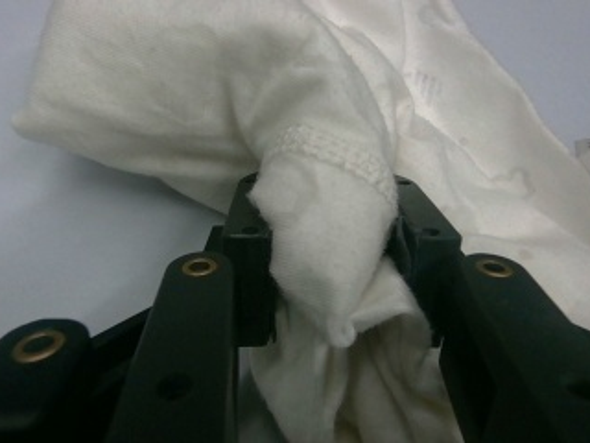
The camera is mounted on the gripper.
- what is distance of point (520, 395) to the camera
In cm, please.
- Approximately 5.1 cm
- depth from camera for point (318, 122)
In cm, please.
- Approximately 8.8 cm
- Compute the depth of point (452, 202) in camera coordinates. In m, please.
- Approximately 0.125 m
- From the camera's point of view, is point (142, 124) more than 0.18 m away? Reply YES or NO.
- NO
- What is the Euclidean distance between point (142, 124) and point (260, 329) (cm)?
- Approximately 5.7 cm
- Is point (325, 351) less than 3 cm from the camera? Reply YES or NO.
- NO
